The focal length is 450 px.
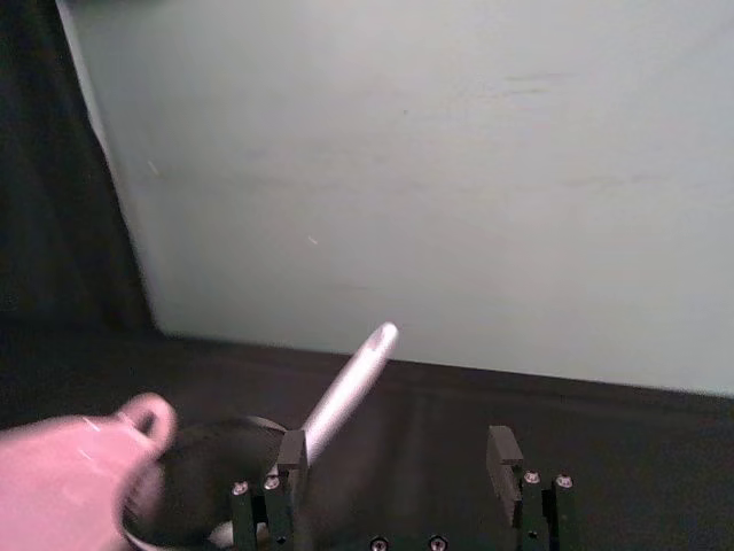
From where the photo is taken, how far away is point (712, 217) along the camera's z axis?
2.033 ft

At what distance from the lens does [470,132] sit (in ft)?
2.204

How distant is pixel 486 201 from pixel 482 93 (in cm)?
15.8

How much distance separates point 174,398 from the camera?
0.460m

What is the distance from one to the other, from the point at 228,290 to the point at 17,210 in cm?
39.6

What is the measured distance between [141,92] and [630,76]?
0.790m

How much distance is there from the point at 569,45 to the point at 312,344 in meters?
0.663

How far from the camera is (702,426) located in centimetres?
36.7

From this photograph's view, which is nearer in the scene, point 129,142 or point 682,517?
point 682,517

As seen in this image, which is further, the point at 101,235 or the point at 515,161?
the point at 101,235

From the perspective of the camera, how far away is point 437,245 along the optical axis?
0.752 metres

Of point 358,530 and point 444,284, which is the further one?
point 444,284

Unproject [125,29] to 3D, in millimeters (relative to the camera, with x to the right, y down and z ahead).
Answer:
(-417, -427, 775)

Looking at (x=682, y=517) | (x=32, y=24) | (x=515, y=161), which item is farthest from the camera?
(x=32, y=24)

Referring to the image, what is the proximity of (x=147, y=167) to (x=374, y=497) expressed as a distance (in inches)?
30.75

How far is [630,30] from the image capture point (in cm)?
57.2

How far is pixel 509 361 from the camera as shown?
794 millimetres

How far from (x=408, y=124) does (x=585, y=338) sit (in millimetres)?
447

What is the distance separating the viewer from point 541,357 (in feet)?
2.537

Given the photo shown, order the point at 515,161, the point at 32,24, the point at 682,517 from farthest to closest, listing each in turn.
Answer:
the point at 32,24 → the point at 515,161 → the point at 682,517

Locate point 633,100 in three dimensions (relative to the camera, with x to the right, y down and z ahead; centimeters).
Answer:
(35.7, -23.5, 59.8)

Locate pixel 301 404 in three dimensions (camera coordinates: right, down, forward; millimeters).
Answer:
(-63, 124, 434)

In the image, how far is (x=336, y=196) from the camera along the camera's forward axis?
0.774 metres
